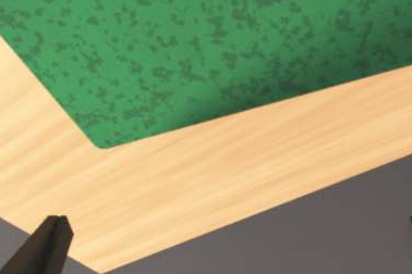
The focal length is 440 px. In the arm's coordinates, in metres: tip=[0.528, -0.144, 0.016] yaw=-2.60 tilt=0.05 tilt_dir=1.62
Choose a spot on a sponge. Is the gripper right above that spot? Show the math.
Sponge: at (210, 18)
Spot straight below the gripper: (240, 98)
Offset right in the image ≈ -0.006 m
Offset up in the image ≈ 0.052 m
Image right, in the arm's axes = (cos(yaw), sin(yaw)) = (cos(-2.60), sin(-2.60)) = (-0.857, -0.516)
Image up, in the arm's axes = (-sin(yaw), cos(yaw)) = (0.516, -0.857)
Move = offset right × image right + offset up × image up = -0.006 × (-0.857, -0.516) + 0.052 × (0.516, -0.857) = (0.032, -0.041) m
Target = tip + move = (0.528, -0.144) + (0.032, -0.041) = (0.560, -0.185) m
Length of the move = √(0.032² + (-0.041)²) = 0.052 m
Lined up (within 0.02 m)? 0.052 ≥ 0.02, so no
